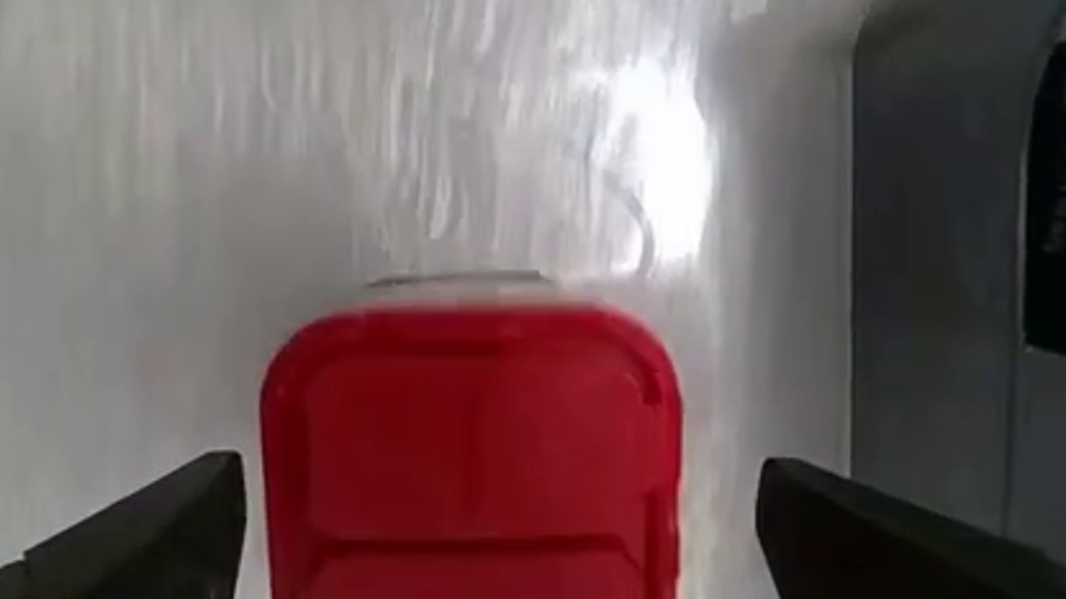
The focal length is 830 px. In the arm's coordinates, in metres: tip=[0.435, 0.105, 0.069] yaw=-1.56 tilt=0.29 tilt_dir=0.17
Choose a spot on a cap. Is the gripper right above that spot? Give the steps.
Cap: pixel (468, 551)
Spot straight below the gripper: (505, 488)
Gap right in the image ≈ -0.005 m
Gap up in the image ≈ 0.001 m
Image right, in the arm's axes = (cos(yaw), sin(yaw)) = (cos(-1.56), sin(-1.56)) = (0.011, -1.000)
Image up, in the arm's axes = (-sin(yaw), cos(yaw)) = (1.000, 0.011)
Move = gap right × image right + gap up × image up = -0.005 × (0.011, -1.000) + 0.001 × (1.000, 0.011) = (0.001, 0.005) m
New position = tip + move = (0.435, 0.105) + (0.001, 0.005) = (0.436, 0.110) m
Length of the move = √(0.001² + 0.005²) = 0.005 m
Lined up (within 0.02 m)? 0.005 < 0.02, so yes
